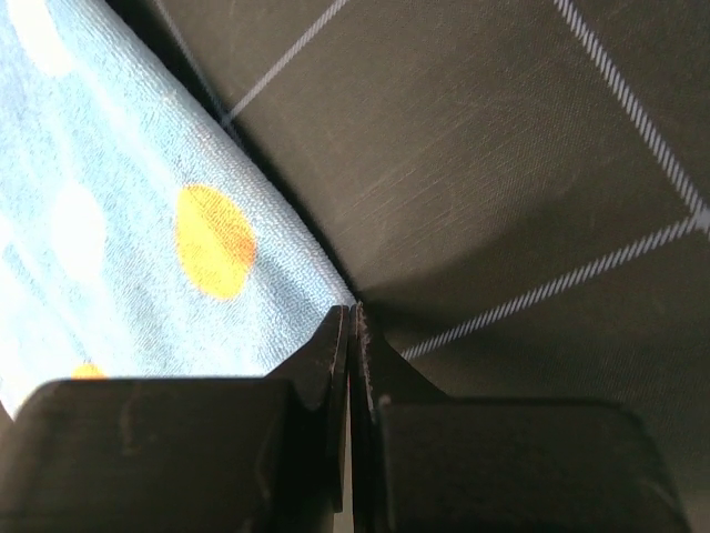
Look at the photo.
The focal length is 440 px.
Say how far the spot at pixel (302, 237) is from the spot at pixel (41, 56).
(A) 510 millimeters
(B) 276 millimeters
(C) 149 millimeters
C
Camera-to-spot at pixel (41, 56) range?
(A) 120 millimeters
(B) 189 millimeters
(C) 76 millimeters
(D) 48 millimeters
B
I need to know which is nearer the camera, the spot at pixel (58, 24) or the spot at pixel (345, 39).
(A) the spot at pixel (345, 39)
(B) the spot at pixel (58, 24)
A
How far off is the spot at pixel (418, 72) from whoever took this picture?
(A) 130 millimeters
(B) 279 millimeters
A
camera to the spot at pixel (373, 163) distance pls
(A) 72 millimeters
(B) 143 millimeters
B
